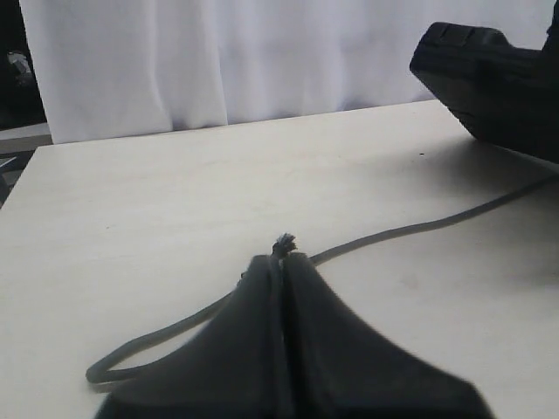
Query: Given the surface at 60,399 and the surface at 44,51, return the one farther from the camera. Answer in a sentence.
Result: It's the surface at 44,51.
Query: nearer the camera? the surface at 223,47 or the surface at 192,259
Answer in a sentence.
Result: That would be the surface at 192,259.
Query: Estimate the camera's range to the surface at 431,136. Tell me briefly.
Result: 596 mm, roughly.
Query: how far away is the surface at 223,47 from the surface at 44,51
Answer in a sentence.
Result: It comes to 231 mm.
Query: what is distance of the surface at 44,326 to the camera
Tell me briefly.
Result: 342 mm from the camera.
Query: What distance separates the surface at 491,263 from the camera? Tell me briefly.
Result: About 380 mm from the camera.
